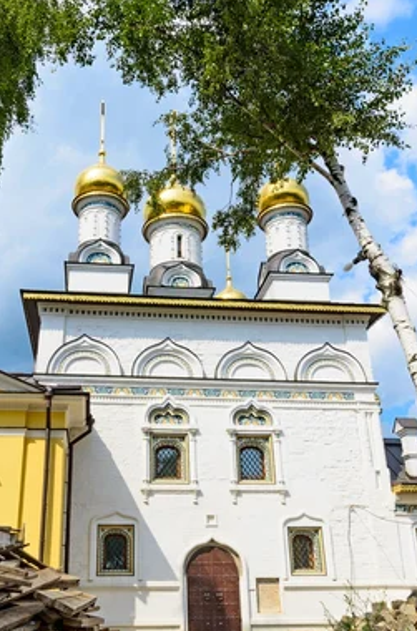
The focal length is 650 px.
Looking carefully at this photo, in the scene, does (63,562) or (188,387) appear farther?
(188,387)

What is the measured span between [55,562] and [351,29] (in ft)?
32.8

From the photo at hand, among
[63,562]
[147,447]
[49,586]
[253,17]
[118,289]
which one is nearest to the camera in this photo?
[49,586]

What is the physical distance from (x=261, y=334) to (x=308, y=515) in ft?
14.8

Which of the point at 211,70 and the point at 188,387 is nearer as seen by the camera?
the point at 211,70

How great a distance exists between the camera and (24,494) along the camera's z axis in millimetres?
11941

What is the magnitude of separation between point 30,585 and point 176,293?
14.9 meters

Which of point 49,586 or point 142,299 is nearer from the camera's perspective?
point 49,586

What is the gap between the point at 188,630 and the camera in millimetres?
13616

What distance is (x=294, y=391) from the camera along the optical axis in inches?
632

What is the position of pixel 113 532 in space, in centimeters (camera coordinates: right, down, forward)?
(-205, 468, 1410)

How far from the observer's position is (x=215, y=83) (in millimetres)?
9290

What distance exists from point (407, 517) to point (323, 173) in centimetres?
946

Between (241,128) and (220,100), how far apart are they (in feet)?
1.86

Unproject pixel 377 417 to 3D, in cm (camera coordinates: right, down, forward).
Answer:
(414, 249, 1620)

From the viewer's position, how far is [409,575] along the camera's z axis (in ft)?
48.5

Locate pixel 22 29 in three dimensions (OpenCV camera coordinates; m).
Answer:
(-2.75, -4.24, 9.44)

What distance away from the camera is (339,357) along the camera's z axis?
16797 millimetres

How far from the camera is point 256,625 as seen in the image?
45.4ft

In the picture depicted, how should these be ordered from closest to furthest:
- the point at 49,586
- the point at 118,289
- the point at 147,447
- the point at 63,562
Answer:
the point at 49,586
the point at 63,562
the point at 147,447
the point at 118,289

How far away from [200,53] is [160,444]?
345 inches

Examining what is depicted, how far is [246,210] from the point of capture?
1142 centimetres

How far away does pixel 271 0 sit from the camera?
9.05 meters
